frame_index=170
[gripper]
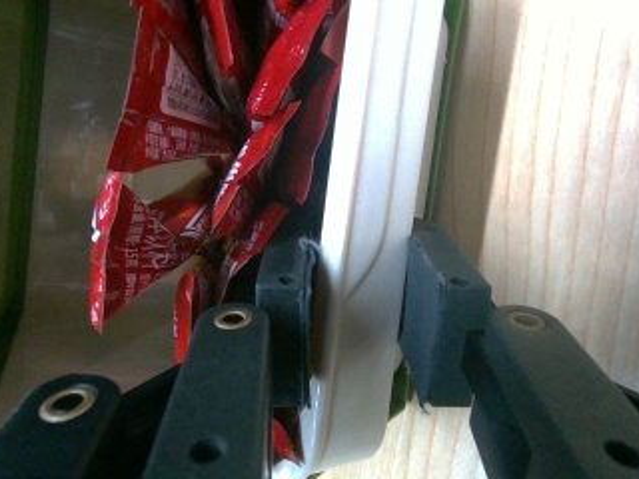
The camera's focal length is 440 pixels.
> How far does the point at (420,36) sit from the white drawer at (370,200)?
Roughly 1.2 in in a straight line.
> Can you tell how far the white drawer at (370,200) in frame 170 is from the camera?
That's 2.9 in.
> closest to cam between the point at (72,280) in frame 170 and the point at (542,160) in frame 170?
I'd say the point at (542,160) in frame 170.
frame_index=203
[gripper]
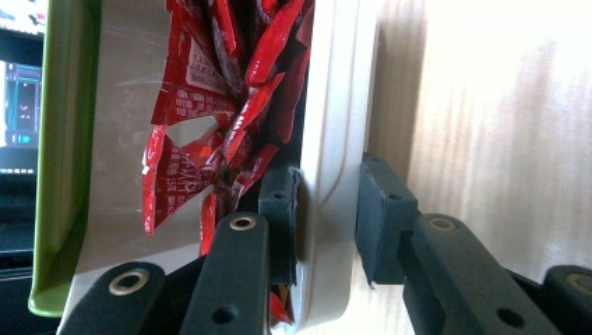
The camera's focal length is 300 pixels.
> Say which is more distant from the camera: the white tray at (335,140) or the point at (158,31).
The point at (158,31) is more distant.
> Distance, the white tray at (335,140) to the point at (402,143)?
approx 2.7 in
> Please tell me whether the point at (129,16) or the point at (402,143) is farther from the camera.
My answer is the point at (129,16).
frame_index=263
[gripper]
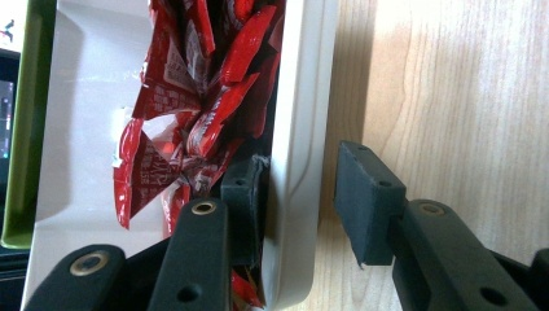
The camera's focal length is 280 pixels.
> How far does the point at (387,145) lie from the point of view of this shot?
That's 4.6 in.
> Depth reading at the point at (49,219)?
About 6.5 in from the camera.
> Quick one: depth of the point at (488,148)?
It's roughly 3.5 in from the lens.
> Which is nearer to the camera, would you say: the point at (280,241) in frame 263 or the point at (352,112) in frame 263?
the point at (280,241) in frame 263
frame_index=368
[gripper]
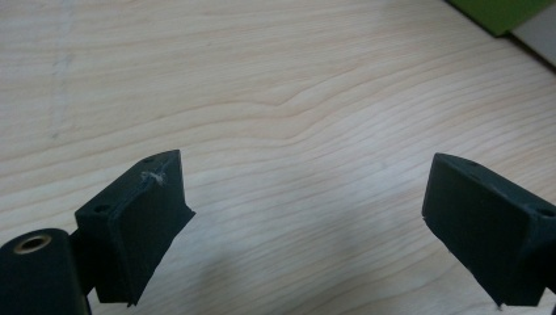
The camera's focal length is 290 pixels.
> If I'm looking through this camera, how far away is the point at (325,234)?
It's roughly 4.9 in from the lens.
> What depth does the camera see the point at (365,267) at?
Roughly 4.6 in from the viewpoint.
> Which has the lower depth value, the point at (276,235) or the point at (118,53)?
That would be the point at (276,235).
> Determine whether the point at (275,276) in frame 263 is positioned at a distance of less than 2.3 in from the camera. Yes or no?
no
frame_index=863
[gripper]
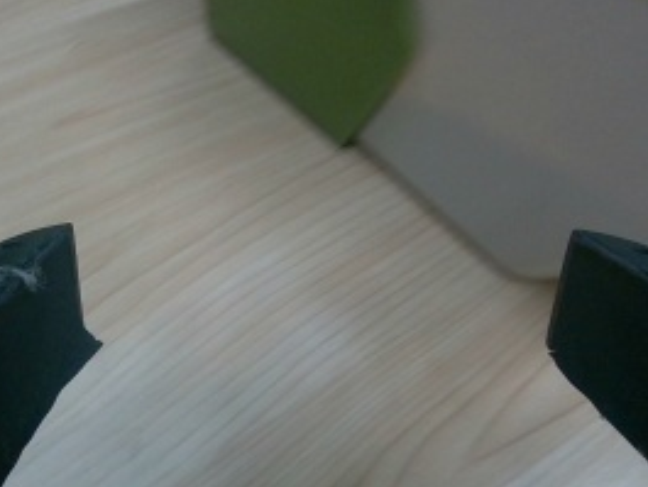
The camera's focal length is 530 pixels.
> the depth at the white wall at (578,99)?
The depth is 5.9 in.
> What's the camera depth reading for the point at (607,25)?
About 5.2 in from the camera.
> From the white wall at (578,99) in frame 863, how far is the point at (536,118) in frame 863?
Somewhere around 0.6 in.
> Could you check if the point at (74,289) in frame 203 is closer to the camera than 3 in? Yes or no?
no
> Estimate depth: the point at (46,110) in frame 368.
Depth: 6.3 in.
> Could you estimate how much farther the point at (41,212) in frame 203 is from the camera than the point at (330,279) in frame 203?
Looks like 1.2 in.
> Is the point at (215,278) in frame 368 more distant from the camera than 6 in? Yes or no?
no
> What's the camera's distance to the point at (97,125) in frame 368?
I'd say 6.1 in.
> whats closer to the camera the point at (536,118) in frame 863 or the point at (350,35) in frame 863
The point at (536,118) in frame 863, it seems.
